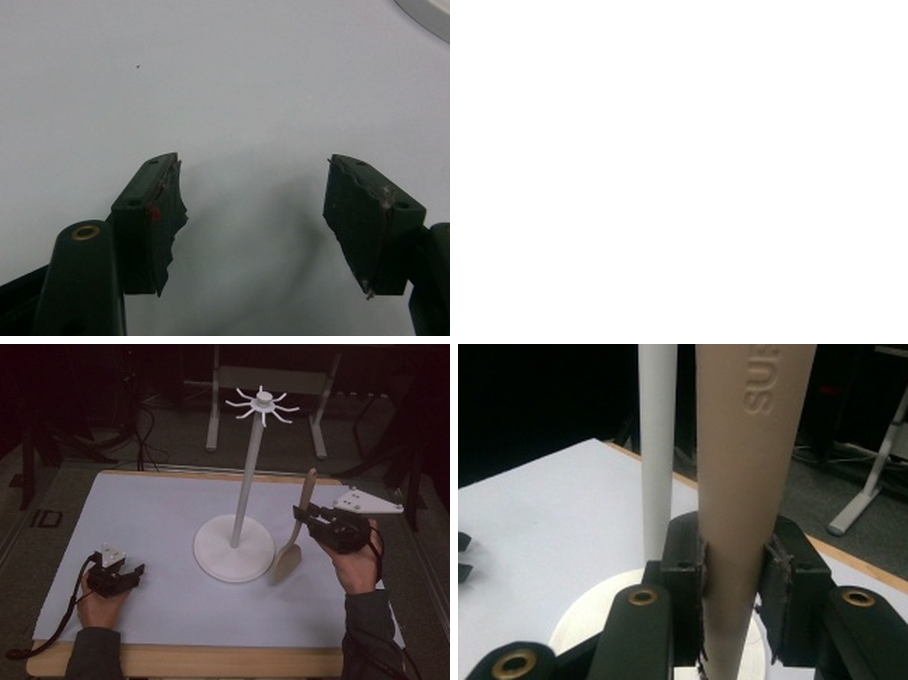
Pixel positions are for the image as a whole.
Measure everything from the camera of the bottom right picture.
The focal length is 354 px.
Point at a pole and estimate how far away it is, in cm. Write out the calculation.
Position in the image: (657, 437)
Opposite edges: (640, 446), (673, 446)
Span in pixels = 673 − 640 = 33 px
Actual span ≈ 2.0 cm
Distance = focal length × actual span / span in pixels = 354 × 2.0 / 33 = 21.5 cm
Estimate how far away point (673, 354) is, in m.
0.19
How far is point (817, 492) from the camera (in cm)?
174.1
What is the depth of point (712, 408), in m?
0.07
